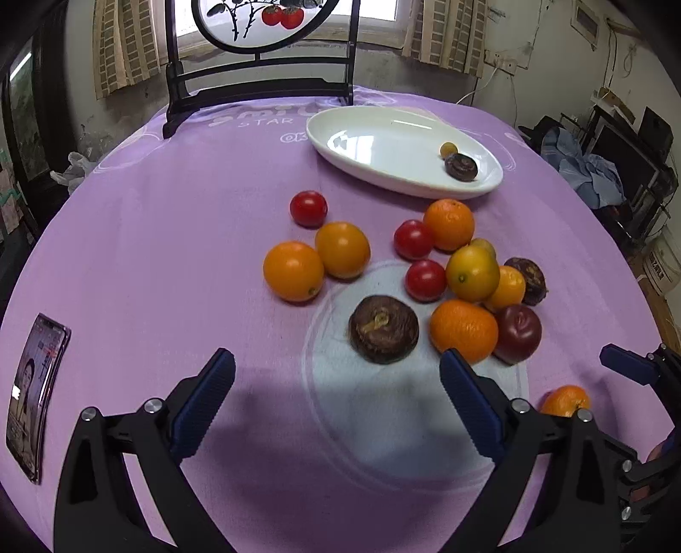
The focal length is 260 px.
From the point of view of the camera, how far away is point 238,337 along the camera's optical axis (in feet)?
0.51

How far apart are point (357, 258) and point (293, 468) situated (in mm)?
133

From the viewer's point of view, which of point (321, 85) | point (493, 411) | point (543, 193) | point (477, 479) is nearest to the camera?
point (493, 411)

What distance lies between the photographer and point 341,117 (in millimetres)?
335

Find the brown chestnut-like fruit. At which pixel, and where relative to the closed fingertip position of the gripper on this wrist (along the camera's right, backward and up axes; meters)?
(384,330), offset (0.027, -0.012, 0.007)

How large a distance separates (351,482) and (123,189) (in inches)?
15.16

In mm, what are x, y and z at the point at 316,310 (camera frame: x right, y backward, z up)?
(-13, -170, -20)

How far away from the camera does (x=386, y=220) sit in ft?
0.75

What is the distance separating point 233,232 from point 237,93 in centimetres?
38.0

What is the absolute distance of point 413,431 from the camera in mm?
125

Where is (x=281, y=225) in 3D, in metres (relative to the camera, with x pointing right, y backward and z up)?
(-0.046, -0.215, 0.047)

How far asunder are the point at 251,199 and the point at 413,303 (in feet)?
0.57

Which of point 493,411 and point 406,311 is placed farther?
point 406,311

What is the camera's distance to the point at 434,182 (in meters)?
0.27

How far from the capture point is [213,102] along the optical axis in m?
0.39

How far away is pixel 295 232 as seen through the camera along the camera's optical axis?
0.691 ft

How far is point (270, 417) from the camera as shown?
126 millimetres
